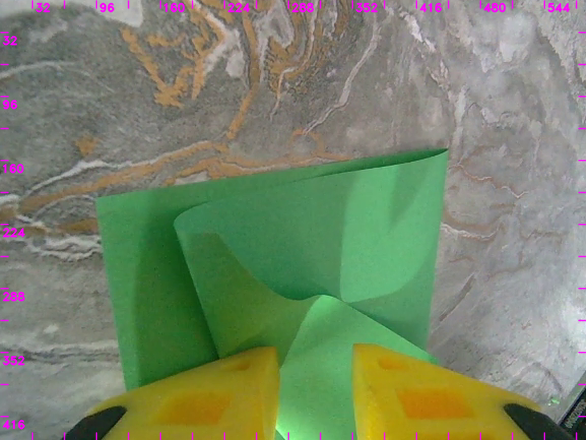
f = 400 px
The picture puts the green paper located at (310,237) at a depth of 3.5 in.
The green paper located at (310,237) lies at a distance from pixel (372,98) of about 1.4 in.
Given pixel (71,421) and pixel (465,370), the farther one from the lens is pixel (465,370).
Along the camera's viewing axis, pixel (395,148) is 4.0 in out.
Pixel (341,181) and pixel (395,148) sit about 0.8 in from each other.
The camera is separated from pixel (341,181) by 3.6 in.
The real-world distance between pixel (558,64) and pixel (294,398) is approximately 6.3 in.
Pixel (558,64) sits 6.0 in from the camera.
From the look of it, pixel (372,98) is 3.7 in from the camera.
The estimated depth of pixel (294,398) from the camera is 3.9 in.
